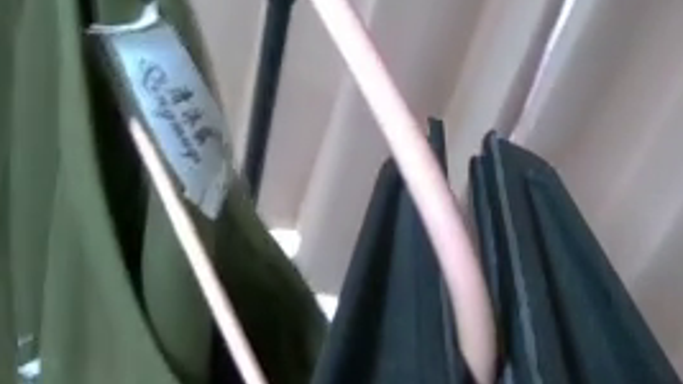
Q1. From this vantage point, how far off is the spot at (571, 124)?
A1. Maybe 0.825 m.

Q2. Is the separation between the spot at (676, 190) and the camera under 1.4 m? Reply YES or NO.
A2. YES.

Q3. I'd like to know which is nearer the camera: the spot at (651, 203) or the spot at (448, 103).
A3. The spot at (651, 203).

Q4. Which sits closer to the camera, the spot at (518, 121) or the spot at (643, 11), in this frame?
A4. Should be the spot at (643, 11).

